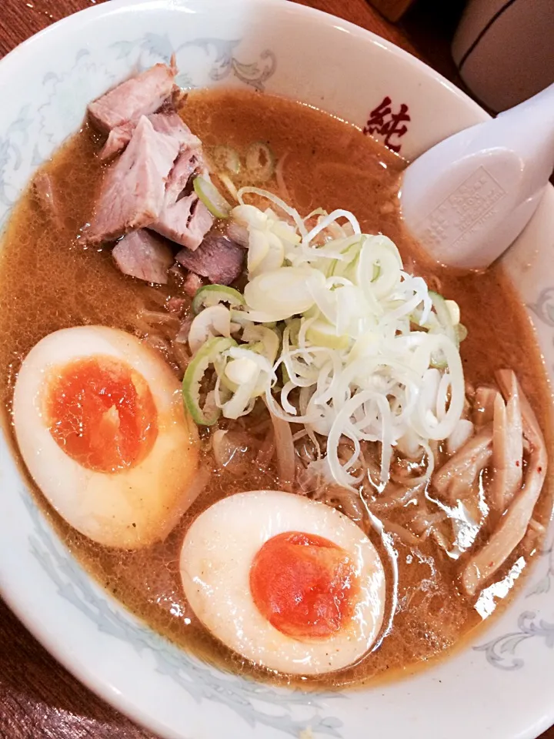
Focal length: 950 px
Quick check: width of the shredded white leek in cm? No need to be exact. Format: JSON Answer: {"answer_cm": 6}
Determine the length of the shredded white leek. Measure in cm. No need to be exact. Format: JSON Answer: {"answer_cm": 9}
will need to grip the orange egg yolk at [101, 413], how wide is it
Measure in cm. No need to be exact. Format: JSON Answer: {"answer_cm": 3}
What's the soft-boiled egg half at [105, 435]'s width in cm? No need to be exact. Format: JSON Answer: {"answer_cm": 4}
Report the depth value at the soft-boiled egg half at [105, 435]. Measure in cm. No need to be exact. Format: JSON Answer: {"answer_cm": 22}
